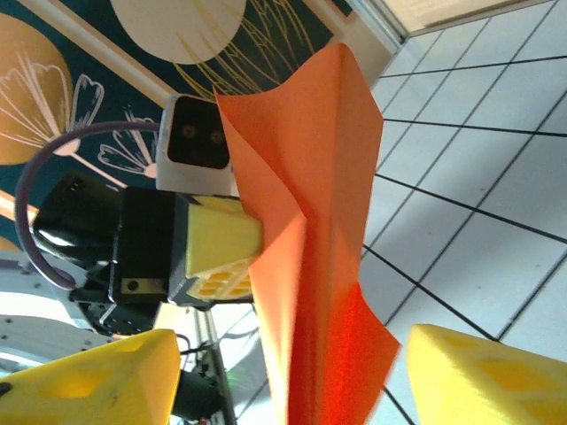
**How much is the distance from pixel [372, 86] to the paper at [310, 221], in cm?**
~67.7cm.

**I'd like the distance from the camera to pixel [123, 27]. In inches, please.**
~25.2in.

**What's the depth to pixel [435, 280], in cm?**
~36.0cm.

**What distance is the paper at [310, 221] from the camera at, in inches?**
~5.0in.

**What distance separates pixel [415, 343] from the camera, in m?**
~0.087m.

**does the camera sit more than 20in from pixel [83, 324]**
No.

